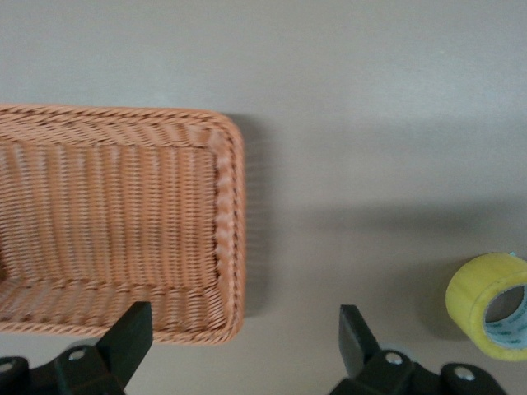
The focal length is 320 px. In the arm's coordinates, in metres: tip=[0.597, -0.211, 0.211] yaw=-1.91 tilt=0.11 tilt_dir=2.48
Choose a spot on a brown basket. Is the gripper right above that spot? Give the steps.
Brown basket: at (123, 199)
Going straight down, the gripper lands at: (263, 219)
Gap right in the picture ~ -0.162 m
Gap up in the picture ~ 0.027 m
Picture right, in the arm's axes = (cos(yaw), sin(yaw)) = (cos(-1.91), sin(-1.91)) = (-0.333, -0.943)
Picture up, in the arm's axes = (-sin(yaw), cos(yaw)) = (0.943, -0.333)
Move = gap right * picture right + gap up * picture up = -0.162 * (-0.333, -0.943) + 0.027 * (0.943, -0.333) = (0.079, 0.144) m
New position = tip + move = (0.597, -0.211) + (0.079, 0.144) = (0.676, -0.067) m
Length of the move = sqrt(0.079**2 + 0.144**2) = 0.164 m
Lined up (within 0.02 m)? 0.164 >= 0.02, so no
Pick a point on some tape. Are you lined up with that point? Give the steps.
Tape: at (483, 279)
Going straight down, the gripper lands at: (263, 219)
Gap right in the picture ~ 0.240 m
Gap up in the picture ~ -0.064 m
Picture right, in the arm's axes = (cos(yaw), sin(yaw)) = (cos(-1.91), sin(-1.91)) = (-0.333, -0.943)
Picture up, in the arm's axes = (-sin(yaw), cos(yaw)) = (0.943, -0.333)
Move = gap right * picture right + gap up * picture up = 0.240 * (-0.333, -0.943) + (-0.064) * (0.943, -0.333) = (-0.140, -0.205) m
New position = tip + move = (0.597, -0.211) + (-0.140, -0.205) = (0.457, -0.416) m
Length of the move = sqrt((-0.140)**2 + (-0.205)**2) = 0.248 m
Lined up (within 0.02 m)? 0.248 >= 0.02, so no
